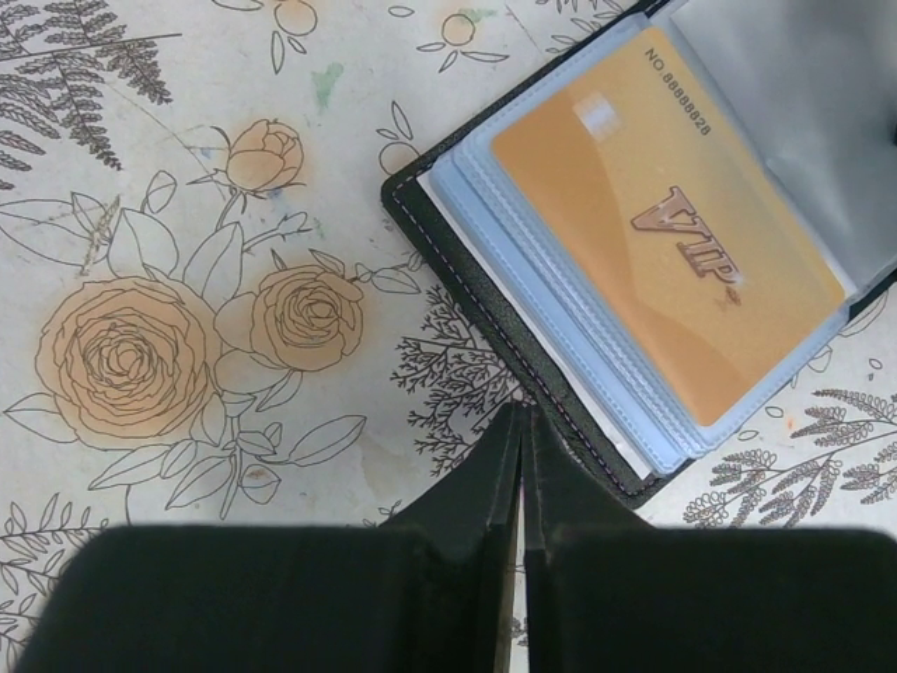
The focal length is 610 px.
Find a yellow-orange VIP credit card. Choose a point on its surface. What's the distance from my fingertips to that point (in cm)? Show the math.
Where the fingertips would meet: pixel (524, 419), depth ≈ 14.9 cm
Yellow-orange VIP credit card: pixel (627, 160), depth ≈ 14.2 cm
Forward = object depth − fingertip depth = 14.2 − 14.9 = -0.7 cm
Right of the fingertips ≈ 2.4 cm
Down from the fingertips ≈ -6.2 cm
Distance = √(forward² + right² + down²) = √((-0.7)² + 2.4² + (-6.2)²) = 6.7 cm
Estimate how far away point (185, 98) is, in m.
0.141
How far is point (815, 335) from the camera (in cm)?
15.1
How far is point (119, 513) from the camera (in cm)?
14.0
